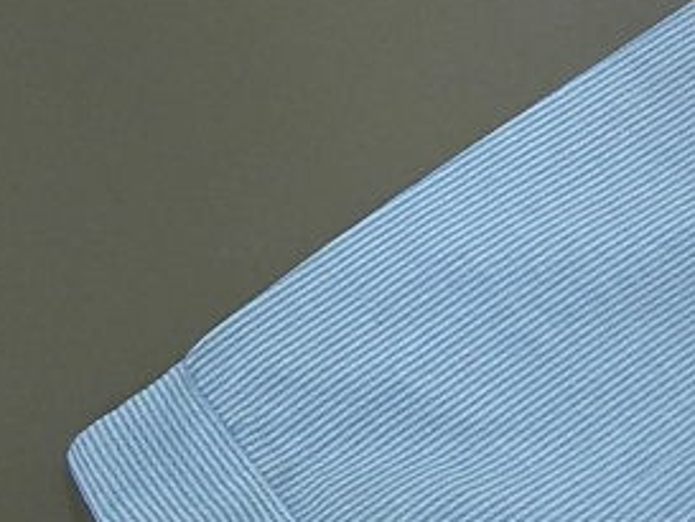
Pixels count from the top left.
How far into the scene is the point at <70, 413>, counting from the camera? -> 0.37 m
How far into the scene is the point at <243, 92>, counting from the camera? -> 0.39 m
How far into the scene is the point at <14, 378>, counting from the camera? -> 0.37 m
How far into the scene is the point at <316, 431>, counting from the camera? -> 0.36 m
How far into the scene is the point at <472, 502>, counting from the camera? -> 0.35 m
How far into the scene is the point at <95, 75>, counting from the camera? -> 0.39 m
